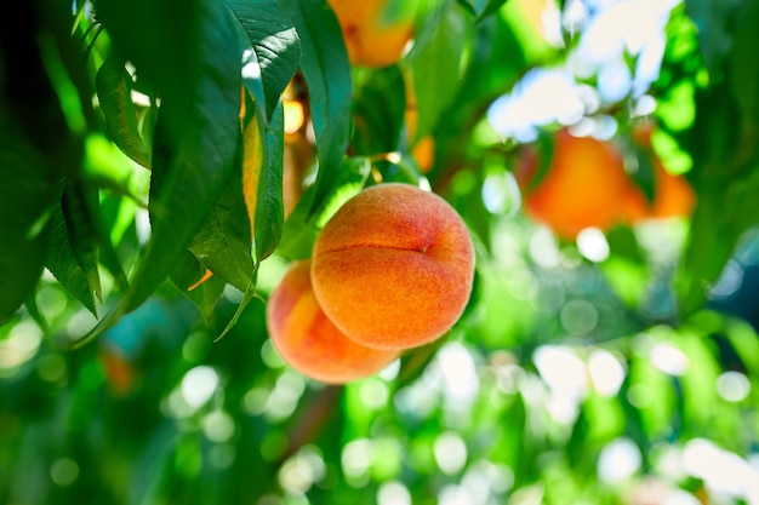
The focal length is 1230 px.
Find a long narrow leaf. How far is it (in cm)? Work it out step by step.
Location: (120, 109)
Edge pixels: (106, 59), (143, 166)
Apparent size = sqrt((143 - 106)**2 + (166 - 59)**2) = 113 px
True size ~ 4.7 cm
Distance from the camera = focal length * true size / apparent size = 1230 * 4.7 / 113 = 51.2 cm
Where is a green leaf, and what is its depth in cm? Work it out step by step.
Location: (270, 190)
Edge pixels: (263, 259), (279, 103)
Apparent size = sqrt((279 - 263)**2 + (259 - 103)**2) = 157 px
True size ~ 6.3 cm
Distance from the camera = focal length * true size / apparent size = 1230 * 6.3 / 157 = 49.4 cm
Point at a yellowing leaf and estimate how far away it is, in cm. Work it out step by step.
Location: (251, 168)
Edge pixels: (251, 235), (254, 119)
Apparent size = sqrt((254 - 251)**2 + (235 - 119)**2) = 116 px
True size ~ 4.6 cm
Distance from the camera = focal length * true size / apparent size = 1230 * 4.6 / 116 = 48.8 cm
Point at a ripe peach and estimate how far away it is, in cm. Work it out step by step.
Location: (393, 267)
Edge pixels: (360, 342), (426, 191)
Apparent size = sqrt((426 - 360)**2 + (342 - 191)**2) = 165 px
True size ~ 7.9 cm
Distance from the camera = focal length * true size / apparent size = 1230 * 7.9 / 165 = 58.9 cm
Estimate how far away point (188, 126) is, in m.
0.405
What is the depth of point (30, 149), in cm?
38.6
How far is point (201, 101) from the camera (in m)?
0.412
